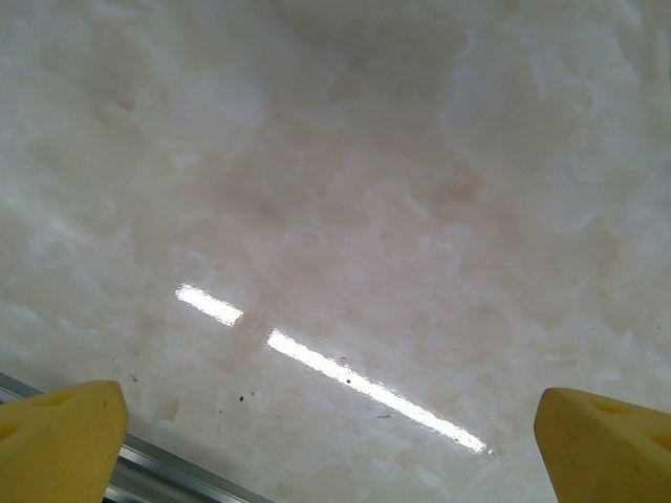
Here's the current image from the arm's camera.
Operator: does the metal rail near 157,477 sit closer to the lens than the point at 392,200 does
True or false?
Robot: False
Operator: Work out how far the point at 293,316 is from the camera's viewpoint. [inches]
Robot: Its depth is about 8.1in.
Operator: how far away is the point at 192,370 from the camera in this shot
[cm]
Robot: It's roughly 20.9cm from the lens.
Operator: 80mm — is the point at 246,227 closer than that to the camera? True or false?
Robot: False
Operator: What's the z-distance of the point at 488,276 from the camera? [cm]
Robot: Estimated at 20.2cm.
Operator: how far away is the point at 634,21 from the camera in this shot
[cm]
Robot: The depth is 17.8cm.
